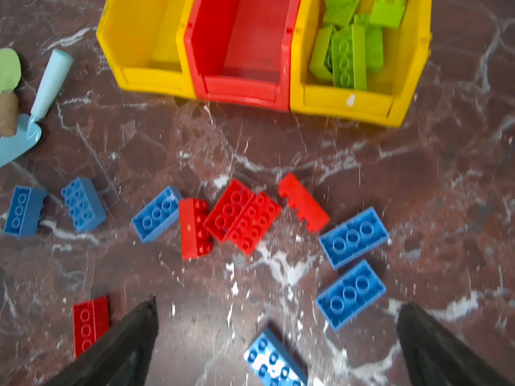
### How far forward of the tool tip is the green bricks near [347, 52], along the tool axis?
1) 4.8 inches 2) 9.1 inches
2) 9.1 inches

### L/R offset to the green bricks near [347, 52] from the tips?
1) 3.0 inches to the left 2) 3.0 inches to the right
2) 3.0 inches to the right

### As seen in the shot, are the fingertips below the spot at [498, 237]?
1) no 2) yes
2) yes

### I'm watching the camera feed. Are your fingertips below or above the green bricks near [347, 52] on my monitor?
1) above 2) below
2) below

